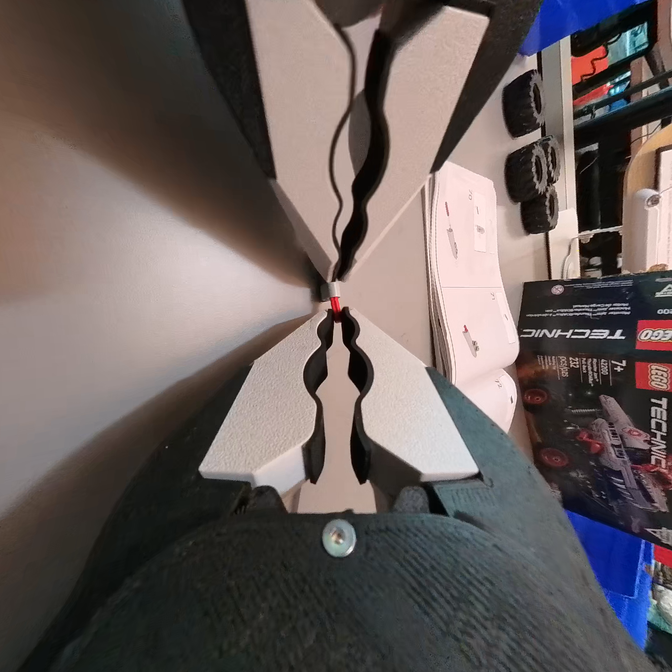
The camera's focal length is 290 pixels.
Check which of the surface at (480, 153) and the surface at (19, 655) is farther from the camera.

surface at (480, 153)

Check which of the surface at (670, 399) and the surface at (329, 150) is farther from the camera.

surface at (670, 399)

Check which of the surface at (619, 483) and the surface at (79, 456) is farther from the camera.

surface at (619, 483)

